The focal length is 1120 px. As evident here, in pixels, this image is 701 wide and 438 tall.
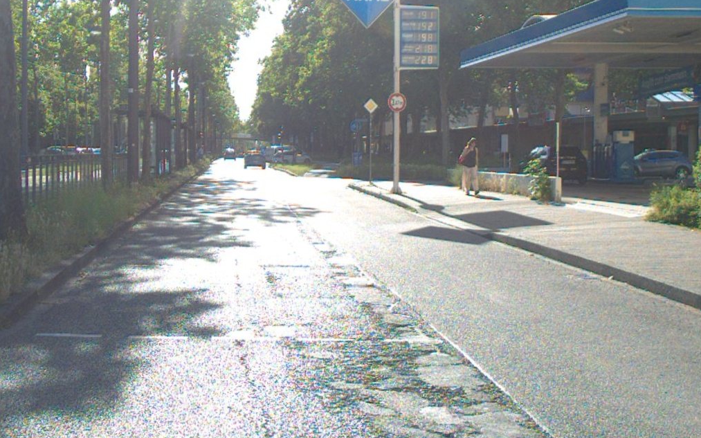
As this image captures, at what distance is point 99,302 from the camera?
35.6 feet

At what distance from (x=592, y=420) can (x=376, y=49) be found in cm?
6444

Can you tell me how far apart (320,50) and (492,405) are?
7268 centimetres

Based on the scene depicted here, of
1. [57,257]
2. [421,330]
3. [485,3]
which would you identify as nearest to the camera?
[421,330]

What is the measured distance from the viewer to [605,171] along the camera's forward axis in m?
44.3

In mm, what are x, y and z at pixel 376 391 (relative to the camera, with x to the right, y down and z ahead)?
(166, 1064, 7354)

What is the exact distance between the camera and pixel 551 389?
751 cm

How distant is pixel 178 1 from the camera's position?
157ft

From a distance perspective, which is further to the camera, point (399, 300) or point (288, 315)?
point (399, 300)

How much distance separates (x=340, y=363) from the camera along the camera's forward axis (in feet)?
26.5

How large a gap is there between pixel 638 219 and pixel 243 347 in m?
15.7

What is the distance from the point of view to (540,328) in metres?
10.1

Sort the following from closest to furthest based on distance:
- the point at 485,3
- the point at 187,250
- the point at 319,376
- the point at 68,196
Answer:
1. the point at 319,376
2. the point at 187,250
3. the point at 68,196
4. the point at 485,3

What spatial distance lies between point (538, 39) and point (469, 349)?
97.7 feet

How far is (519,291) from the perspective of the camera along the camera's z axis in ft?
41.6

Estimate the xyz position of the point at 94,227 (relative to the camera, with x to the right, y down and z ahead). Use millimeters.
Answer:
(-3933, 134, 16981)

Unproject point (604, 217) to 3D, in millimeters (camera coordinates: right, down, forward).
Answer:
(5219, -47, 23660)

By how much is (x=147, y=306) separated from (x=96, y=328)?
153 cm

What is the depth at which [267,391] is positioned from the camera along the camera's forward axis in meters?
7.13

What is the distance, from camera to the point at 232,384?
730 centimetres

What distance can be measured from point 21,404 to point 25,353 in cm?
166

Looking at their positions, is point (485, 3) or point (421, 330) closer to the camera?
point (421, 330)

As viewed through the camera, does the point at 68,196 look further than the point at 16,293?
Yes
